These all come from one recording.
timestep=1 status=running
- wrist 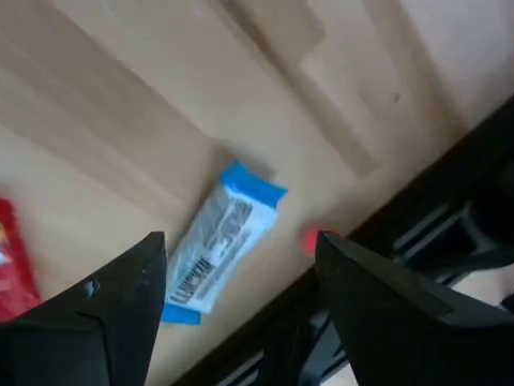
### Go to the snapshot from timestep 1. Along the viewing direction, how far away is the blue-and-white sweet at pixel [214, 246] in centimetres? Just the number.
15.8

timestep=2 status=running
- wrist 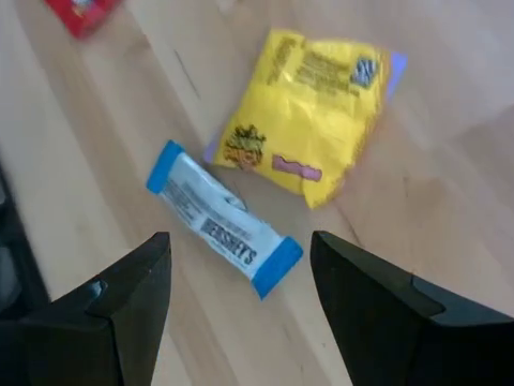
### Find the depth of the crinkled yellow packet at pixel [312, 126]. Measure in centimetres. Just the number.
14.6

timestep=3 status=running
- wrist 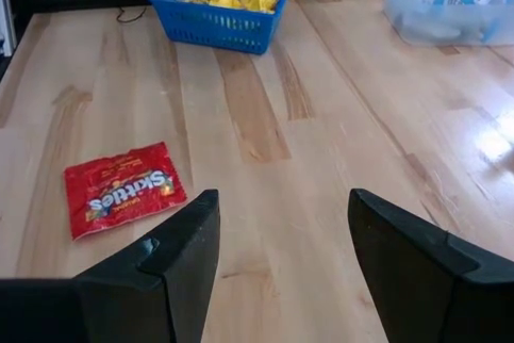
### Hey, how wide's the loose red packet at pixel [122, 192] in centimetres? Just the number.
8.3

